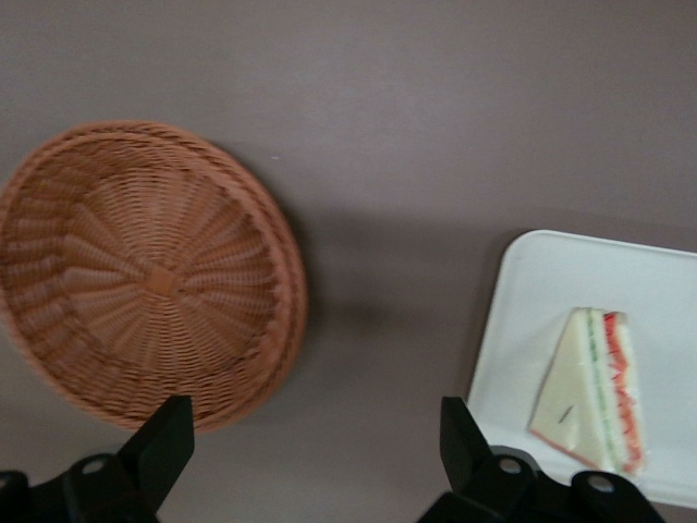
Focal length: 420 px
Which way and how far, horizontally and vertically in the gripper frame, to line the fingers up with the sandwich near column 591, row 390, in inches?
It's 8.7in right and 3.4in down.

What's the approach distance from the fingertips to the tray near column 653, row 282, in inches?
I'd say 9.2in.

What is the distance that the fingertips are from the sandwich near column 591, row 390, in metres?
The sandwich near column 591, row 390 is 0.303m away.

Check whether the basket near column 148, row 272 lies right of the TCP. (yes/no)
No

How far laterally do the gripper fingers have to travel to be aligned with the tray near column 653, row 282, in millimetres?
299mm right, roughly.

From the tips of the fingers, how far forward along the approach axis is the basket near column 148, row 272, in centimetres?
The basket near column 148, row 272: 25.7cm.

